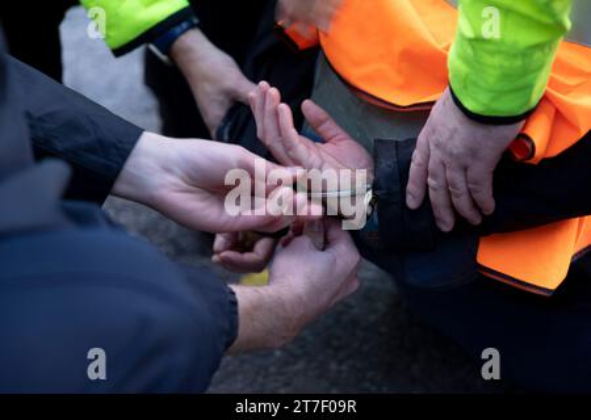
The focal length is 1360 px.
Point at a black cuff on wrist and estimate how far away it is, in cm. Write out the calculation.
Location: (394, 200)
Edges: (386, 141), (411, 250)
Span in the image = sqrt((411 - 386)^2 + (250 - 141)^2) = 112 px
Real span ≈ 10.5 cm
Distance from the camera = focal length * real span / span in the image = 1360 * 10.5 / 112 = 127.5 cm
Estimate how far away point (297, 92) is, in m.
1.42
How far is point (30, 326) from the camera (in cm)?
90.6
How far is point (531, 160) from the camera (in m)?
1.21
